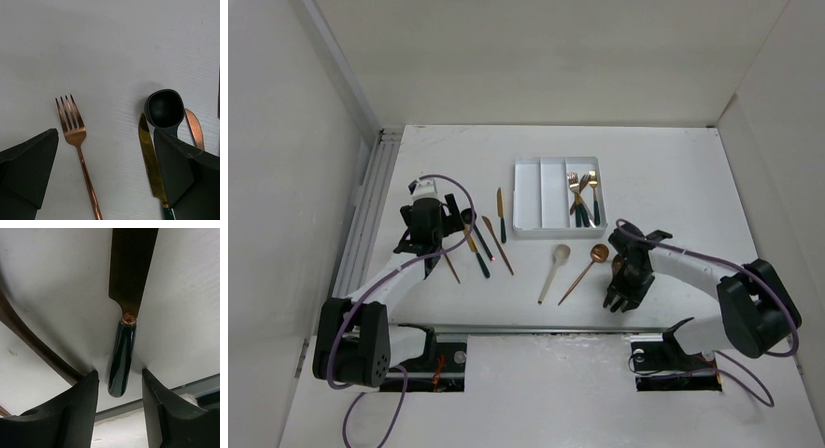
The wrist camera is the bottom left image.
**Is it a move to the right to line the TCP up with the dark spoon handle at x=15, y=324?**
nope

